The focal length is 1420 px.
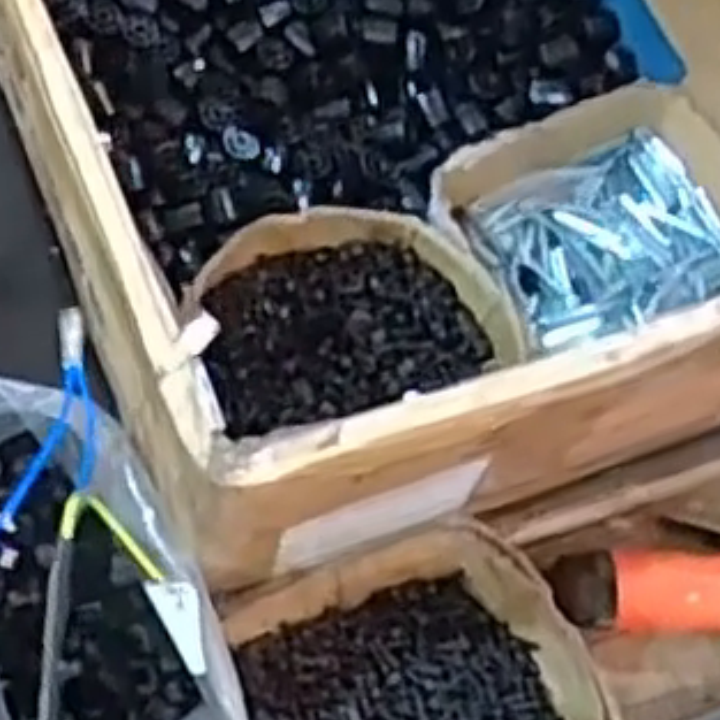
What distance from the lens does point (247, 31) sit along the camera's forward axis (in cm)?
81.5

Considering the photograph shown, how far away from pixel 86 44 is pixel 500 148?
234 millimetres

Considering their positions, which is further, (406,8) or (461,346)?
(406,8)

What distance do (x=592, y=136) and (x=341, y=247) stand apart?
16.1 cm

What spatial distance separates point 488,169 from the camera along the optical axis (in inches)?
29.35

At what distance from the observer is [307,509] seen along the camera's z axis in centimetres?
61.1

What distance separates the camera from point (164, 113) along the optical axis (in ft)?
2.60

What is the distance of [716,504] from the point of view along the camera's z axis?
2.659 feet

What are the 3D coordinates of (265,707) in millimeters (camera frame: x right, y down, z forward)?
(-45, 163, 684)

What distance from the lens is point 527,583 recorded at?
0.69 meters

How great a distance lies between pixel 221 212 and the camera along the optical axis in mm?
757

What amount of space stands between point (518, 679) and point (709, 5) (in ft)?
1.14

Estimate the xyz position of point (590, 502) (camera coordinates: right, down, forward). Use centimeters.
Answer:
(12.0, 7.4, 77.4)

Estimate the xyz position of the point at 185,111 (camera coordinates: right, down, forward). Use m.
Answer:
(-0.099, -0.141, 0.795)

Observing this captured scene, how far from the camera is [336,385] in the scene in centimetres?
71.0

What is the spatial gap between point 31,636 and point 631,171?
40.5cm

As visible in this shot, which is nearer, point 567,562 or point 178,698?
point 178,698

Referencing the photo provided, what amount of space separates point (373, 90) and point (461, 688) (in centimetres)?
33.6

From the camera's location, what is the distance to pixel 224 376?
27.91 inches

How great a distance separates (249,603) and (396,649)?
0.08m
